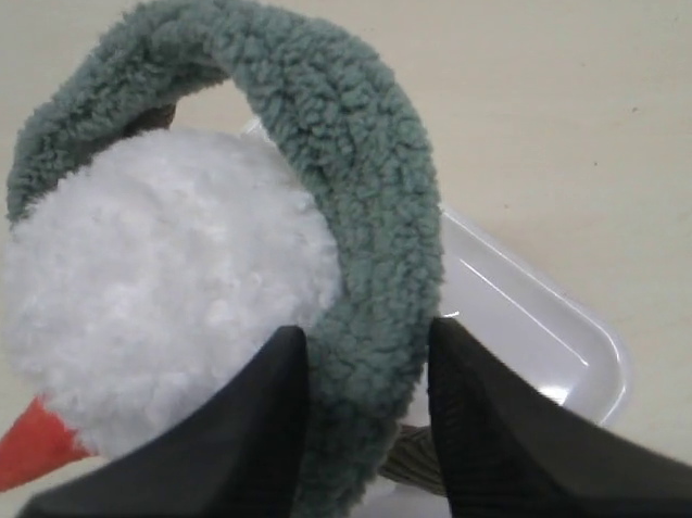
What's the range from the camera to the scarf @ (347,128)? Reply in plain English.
I'd estimate 0.114 meters.

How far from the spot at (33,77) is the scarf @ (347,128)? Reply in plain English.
It's about 0.365 meters.

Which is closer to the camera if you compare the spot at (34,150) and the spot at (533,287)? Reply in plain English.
The spot at (34,150), by the look of it.

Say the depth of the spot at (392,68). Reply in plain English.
I'd estimate 0.349 meters.

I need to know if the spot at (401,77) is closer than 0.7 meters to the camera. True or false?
True.

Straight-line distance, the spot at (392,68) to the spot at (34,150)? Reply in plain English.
They're about 0.242 meters apart.

